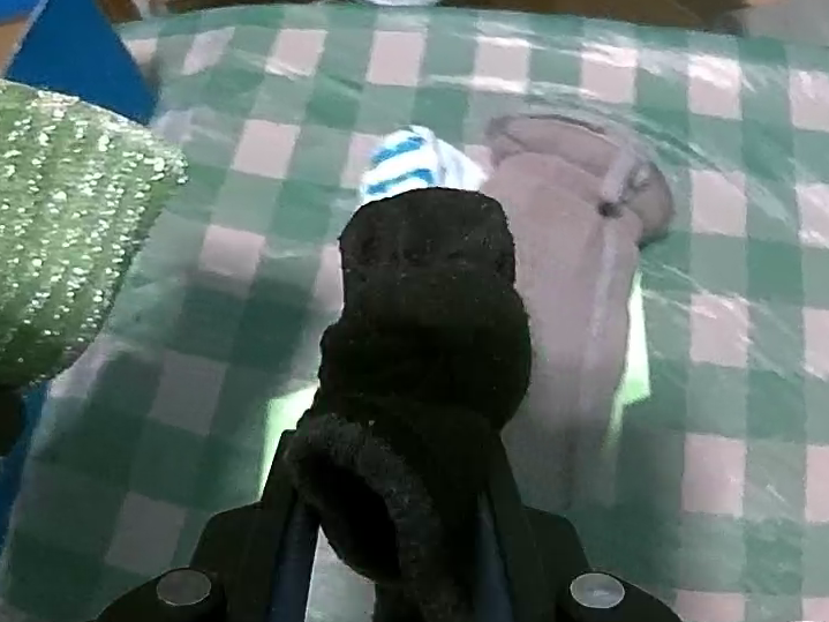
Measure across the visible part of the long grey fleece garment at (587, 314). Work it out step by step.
Actual span ≈ 14.1 cm
Opposite edges: (572, 115), (598, 454)
Span in pixels = √((598 − 572)² + (454 − 115)²) = 340 px
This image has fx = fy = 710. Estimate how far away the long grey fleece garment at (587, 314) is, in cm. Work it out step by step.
Distance = focal length × actual span ÷ span in pixels = 710 × 14.1 ÷ 340 = 29.4 cm
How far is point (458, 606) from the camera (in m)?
0.104
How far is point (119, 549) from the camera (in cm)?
28.2
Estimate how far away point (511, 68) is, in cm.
38.0
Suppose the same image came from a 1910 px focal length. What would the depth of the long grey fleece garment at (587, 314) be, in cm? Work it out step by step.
Distance = focal length × actual span ÷ span in pixels = 1910 × 14.1 ÷ 340 = 79.2 cm
